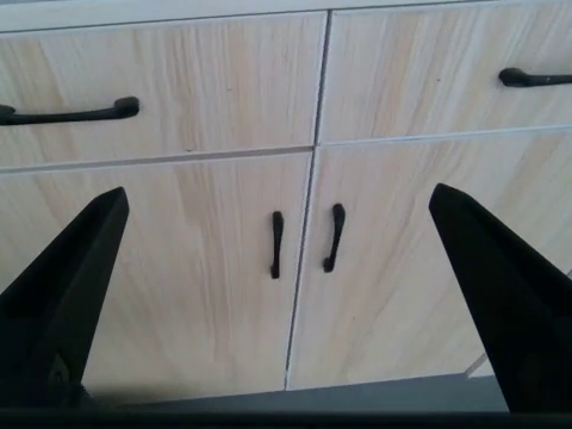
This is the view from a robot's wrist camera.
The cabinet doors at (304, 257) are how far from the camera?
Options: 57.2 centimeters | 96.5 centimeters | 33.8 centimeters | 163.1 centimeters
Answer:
57.2 centimeters
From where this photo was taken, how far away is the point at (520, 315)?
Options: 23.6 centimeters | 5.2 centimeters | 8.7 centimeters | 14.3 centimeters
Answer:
8.7 centimeters
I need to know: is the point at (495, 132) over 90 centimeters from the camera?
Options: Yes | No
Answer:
No
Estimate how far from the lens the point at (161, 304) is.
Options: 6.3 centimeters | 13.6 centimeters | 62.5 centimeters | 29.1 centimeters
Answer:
62.5 centimeters
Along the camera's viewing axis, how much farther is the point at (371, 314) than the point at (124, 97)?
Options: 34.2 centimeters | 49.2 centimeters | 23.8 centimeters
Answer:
49.2 centimeters
